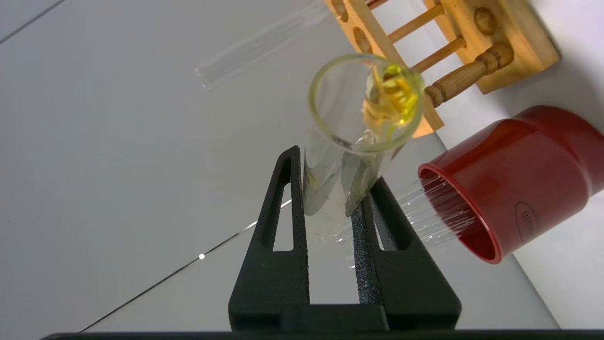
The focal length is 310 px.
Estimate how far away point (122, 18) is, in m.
0.41
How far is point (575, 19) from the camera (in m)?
0.16
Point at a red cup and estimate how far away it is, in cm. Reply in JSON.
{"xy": [523, 170], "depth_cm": 18.2}
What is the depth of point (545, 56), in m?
0.18
